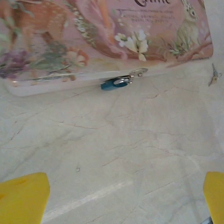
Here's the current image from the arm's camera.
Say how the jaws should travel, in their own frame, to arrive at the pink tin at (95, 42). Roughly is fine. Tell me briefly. Looks like 3 cm left, 6 cm up and 10 cm forward.
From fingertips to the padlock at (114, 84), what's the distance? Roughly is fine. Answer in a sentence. That's about 14 cm.
